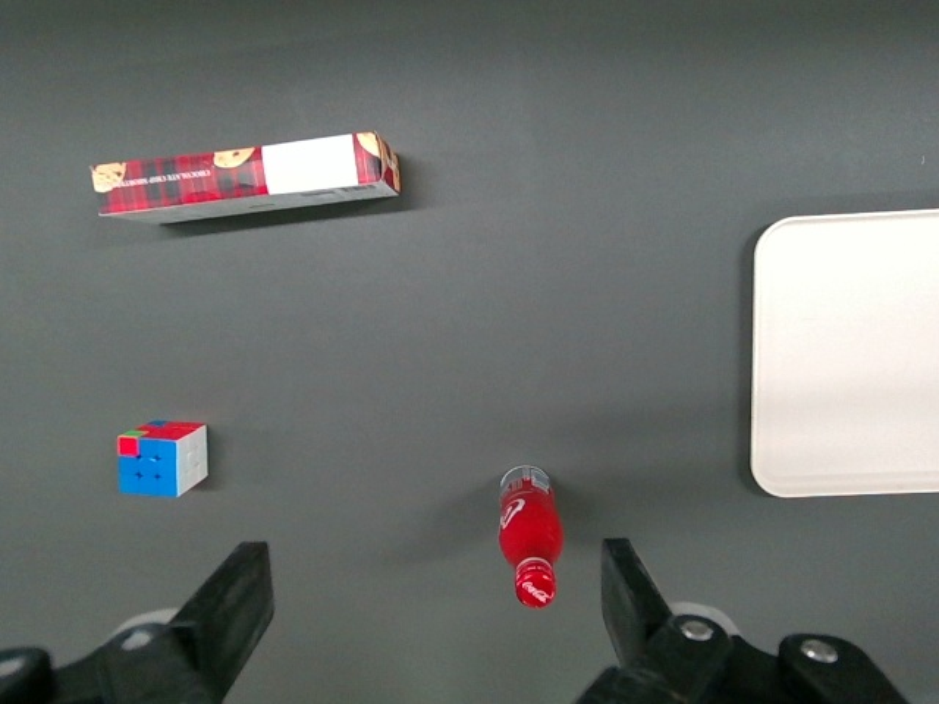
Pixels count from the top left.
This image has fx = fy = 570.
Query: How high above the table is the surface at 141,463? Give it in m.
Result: 0.052
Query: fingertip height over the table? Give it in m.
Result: 0.387
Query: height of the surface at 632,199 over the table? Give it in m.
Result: 0.000
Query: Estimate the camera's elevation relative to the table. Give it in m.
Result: 0.541
